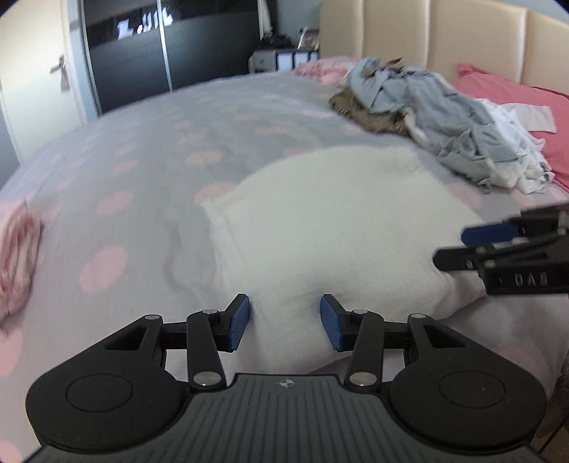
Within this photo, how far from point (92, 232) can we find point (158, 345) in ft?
1.02

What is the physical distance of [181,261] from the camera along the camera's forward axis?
24.7cm

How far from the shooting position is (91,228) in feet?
0.98

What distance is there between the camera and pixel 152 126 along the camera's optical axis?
25.91 inches

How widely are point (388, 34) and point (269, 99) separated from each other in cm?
81.0

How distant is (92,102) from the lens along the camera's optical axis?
1.55 metres

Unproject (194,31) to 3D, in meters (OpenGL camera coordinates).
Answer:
(-0.755, 1.720, -1.628)

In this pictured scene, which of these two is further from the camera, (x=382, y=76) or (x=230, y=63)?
(x=230, y=63)

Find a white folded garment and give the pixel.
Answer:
(330,221)

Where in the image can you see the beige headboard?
[444,32]

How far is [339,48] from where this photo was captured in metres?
1.30

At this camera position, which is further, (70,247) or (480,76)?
(480,76)

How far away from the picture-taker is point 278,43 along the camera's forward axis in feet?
5.70

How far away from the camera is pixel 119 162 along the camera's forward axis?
0.47 m

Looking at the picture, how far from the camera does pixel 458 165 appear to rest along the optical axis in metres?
0.35

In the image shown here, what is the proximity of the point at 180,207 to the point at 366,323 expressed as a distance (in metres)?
0.29

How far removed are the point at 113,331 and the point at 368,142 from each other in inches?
18.94

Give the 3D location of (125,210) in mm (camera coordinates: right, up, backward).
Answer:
(-223, 39, -324)

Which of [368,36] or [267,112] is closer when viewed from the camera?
[267,112]
